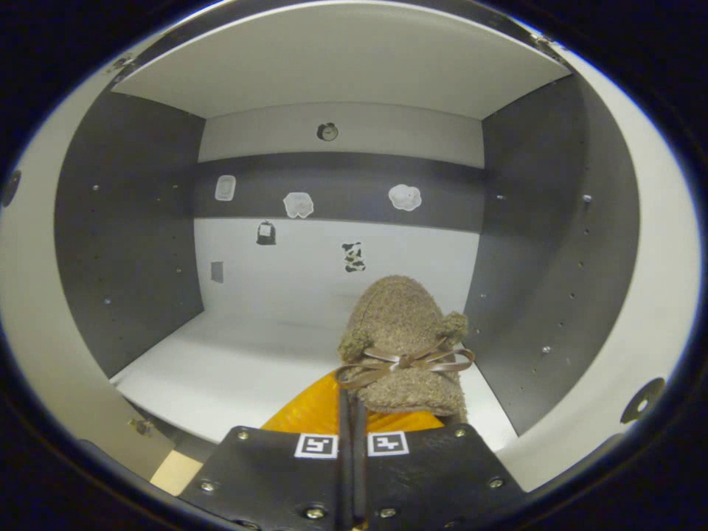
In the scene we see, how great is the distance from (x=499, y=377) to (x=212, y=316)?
46.4cm

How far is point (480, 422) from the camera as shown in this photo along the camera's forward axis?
18.4cm

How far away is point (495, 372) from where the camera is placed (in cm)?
23.3

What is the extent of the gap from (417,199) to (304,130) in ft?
0.666

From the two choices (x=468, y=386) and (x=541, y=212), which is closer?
(x=541, y=212)

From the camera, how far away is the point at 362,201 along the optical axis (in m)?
0.326

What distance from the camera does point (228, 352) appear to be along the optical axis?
28.9 centimetres

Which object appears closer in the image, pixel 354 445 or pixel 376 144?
pixel 354 445

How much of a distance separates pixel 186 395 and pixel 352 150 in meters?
0.424

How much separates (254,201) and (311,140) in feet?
0.443

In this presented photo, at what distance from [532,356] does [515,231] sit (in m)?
0.159

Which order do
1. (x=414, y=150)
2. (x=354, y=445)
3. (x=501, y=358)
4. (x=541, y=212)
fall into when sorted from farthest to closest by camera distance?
(x=414, y=150) → (x=501, y=358) → (x=541, y=212) → (x=354, y=445)

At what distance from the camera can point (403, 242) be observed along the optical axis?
34.0 cm

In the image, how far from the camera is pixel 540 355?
16.0 cm

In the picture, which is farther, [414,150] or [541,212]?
[414,150]

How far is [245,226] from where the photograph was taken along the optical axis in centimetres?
34.3

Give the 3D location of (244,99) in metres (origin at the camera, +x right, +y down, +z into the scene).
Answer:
(-0.167, -0.293, 0.257)

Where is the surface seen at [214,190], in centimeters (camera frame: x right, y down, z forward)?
(-22.7, -14.0, 32.6)

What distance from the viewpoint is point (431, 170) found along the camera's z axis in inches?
12.10

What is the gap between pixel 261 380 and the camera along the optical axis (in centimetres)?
24.8

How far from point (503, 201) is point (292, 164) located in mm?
298

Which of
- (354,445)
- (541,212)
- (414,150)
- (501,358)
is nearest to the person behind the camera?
(354,445)

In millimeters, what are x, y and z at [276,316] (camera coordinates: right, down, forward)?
(-134, 100, 387)
